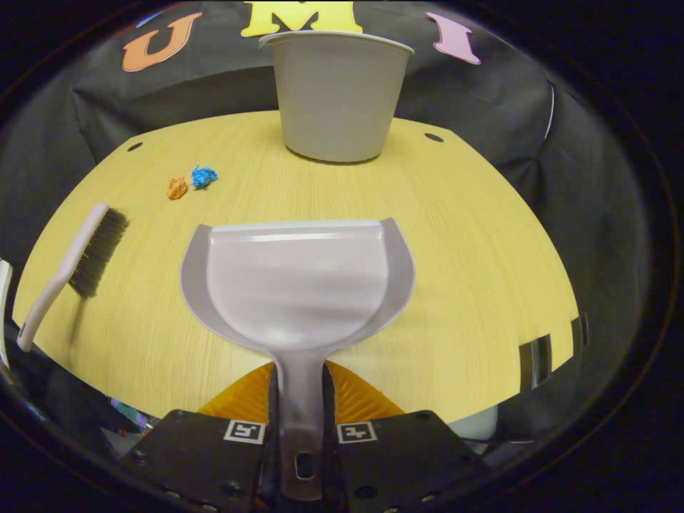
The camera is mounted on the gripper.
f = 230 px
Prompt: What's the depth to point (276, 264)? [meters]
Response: 0.200

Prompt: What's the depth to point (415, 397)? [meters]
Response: 0.156

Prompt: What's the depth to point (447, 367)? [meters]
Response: 0.176

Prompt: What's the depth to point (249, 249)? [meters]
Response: 0.205

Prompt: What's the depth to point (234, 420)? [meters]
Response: 0.061

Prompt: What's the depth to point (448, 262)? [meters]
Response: 0.250

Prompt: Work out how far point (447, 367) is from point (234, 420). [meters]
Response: 0.184

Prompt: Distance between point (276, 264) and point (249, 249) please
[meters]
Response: 0.034

